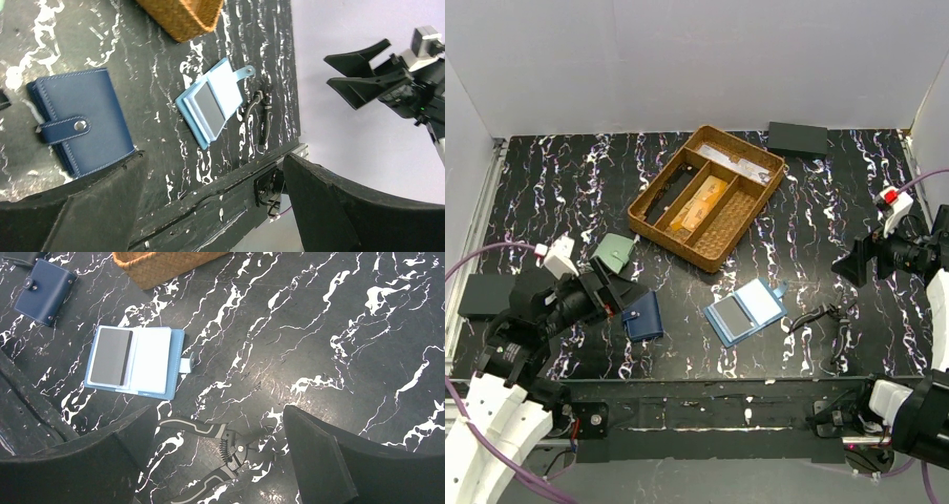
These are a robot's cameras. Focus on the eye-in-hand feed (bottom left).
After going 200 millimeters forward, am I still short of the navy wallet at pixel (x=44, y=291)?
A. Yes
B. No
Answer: A. Yes
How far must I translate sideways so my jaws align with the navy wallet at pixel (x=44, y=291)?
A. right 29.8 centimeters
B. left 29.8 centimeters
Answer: B. left 29.8 centimeters
